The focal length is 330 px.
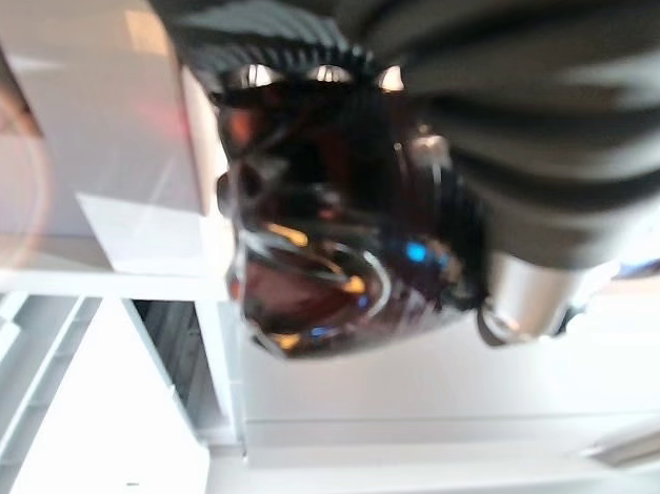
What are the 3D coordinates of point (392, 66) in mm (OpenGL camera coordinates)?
(12, 35, -67)

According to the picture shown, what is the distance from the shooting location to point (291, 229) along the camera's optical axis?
0.265 ft

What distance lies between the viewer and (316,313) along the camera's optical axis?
0.085 meters

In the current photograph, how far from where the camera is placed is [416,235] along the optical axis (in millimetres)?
83

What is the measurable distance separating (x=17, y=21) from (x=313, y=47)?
8.3cm

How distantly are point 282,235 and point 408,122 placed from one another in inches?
1.62

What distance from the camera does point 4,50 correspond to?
0.096 meters

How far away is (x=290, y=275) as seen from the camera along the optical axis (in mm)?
85

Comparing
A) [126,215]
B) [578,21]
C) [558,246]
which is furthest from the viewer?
[126,215]

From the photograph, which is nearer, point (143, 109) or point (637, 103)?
point (637, 103)

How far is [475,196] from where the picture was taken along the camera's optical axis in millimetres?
82

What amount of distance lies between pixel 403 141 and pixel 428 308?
0.044m

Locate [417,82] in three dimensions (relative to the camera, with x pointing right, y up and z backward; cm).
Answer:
(1.6, 3.0, -6.2)

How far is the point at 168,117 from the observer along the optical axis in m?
0.108

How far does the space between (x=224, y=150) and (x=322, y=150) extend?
25 millimetres

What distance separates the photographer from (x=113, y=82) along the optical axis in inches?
4.01

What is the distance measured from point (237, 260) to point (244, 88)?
4.1 centimetres

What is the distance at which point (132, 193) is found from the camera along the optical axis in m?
0.127

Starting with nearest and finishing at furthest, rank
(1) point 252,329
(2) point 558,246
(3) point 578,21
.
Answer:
(3) point 578,21
(2) point 558,246
(1) point 252,329

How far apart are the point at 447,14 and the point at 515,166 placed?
0.026 meters

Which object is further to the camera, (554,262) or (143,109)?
(143,109)

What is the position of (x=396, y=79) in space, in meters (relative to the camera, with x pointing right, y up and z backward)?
(0.015, 0.038, -0.077)

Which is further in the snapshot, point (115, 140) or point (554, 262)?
point (115, 140)
